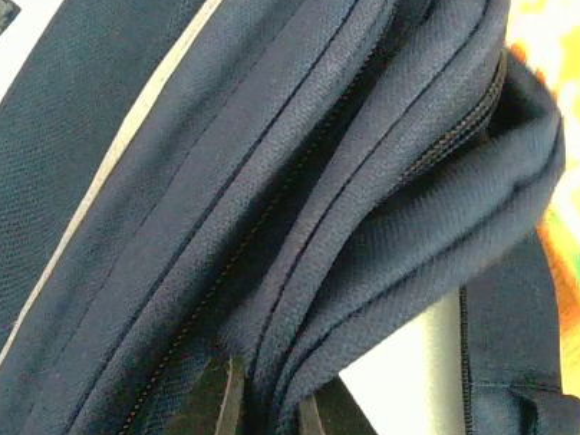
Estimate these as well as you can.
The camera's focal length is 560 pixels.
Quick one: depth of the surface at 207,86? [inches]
About 3.7 in

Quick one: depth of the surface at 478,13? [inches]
About 3.5 in

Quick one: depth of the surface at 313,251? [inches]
About 3.2 in

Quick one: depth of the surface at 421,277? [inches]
About 3.5 in

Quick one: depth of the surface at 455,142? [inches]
About 3.7 in

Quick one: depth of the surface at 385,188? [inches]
About 3.4 in

